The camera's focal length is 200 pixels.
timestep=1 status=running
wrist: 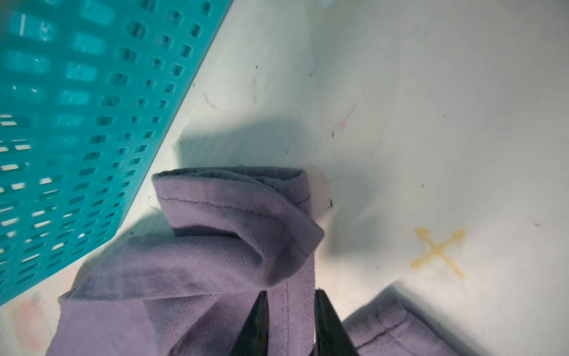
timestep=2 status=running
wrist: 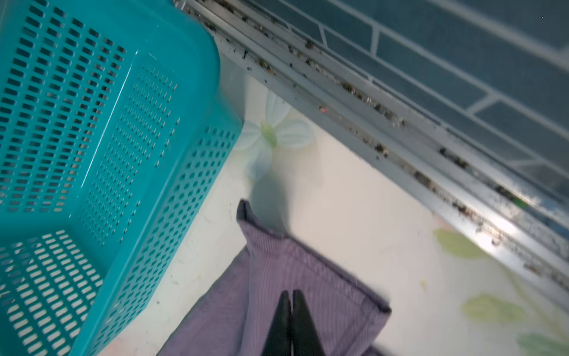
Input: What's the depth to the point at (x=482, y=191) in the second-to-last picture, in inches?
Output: 3.2
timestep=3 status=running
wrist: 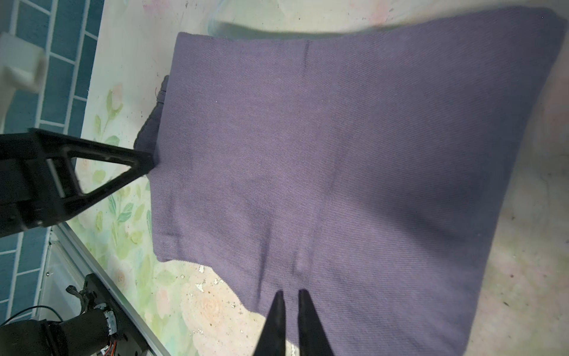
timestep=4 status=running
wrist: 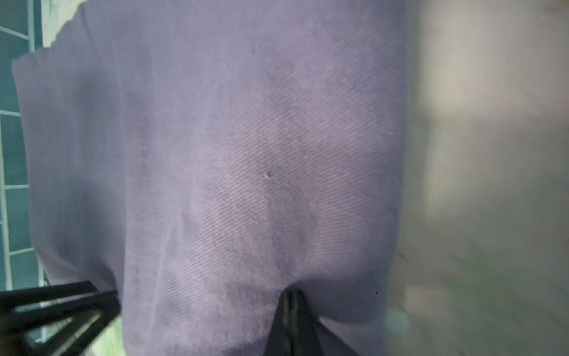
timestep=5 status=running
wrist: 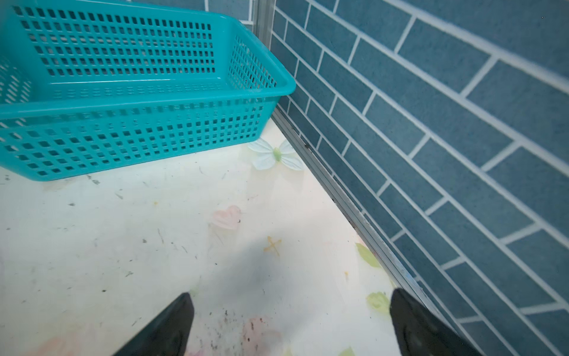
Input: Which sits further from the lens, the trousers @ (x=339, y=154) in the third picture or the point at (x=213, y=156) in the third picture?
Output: point at (x=213, y=156) in the third picture
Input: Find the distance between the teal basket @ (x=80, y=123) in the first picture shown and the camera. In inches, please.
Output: 3.5
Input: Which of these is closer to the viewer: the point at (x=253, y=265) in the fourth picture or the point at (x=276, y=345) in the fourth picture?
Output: point at (x=276, y=345) in the fourth picture
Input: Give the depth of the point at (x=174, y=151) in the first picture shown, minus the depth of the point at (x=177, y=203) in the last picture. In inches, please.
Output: -4.1
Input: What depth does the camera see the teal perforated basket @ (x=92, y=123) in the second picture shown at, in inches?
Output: 11.0
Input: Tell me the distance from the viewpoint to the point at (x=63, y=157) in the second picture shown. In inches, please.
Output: 11.0
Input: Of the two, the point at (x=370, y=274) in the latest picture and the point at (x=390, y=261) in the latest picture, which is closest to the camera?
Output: point at (x=370, y=274) in the latest picture
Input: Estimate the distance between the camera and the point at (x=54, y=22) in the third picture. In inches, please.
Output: 14.3
